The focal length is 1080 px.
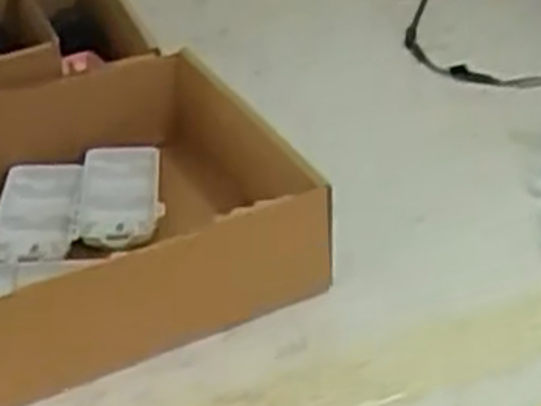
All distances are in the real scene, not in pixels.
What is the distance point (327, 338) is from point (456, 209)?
0.14 m

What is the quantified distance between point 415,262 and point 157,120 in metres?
0.18

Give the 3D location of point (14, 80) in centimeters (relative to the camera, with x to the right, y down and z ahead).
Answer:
(-14.7, -7.1, 63.3)

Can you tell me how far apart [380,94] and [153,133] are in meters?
0.18

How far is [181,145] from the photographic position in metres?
0.67

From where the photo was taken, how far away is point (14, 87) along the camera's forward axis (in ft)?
2.07

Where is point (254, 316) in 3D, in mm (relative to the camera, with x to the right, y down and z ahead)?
(-8, 60, 569)

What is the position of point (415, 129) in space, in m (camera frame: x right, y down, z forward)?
(0.099, -0.050, 0.725)

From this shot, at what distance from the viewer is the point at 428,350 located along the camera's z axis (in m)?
0.55

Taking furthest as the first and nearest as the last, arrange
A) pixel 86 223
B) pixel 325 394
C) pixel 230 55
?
pixel 230 55 > pixel 86 223 > pixel 325 394

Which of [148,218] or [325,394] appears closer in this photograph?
[325,394]

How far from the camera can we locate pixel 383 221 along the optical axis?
642mm

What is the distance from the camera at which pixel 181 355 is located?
55.0 centimetres

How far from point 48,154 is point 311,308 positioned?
0.20m

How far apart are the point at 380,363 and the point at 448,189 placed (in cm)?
16.3

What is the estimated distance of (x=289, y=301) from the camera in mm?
576

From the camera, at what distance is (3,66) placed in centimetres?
63.2

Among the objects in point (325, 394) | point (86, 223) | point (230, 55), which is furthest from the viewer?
point (230, 55)

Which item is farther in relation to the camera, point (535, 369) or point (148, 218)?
point (148, 218)

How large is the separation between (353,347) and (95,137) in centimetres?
21.7

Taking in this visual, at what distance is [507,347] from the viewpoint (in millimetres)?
545

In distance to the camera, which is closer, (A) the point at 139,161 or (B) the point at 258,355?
(B) the point at 258,355

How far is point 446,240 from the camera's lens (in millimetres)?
633
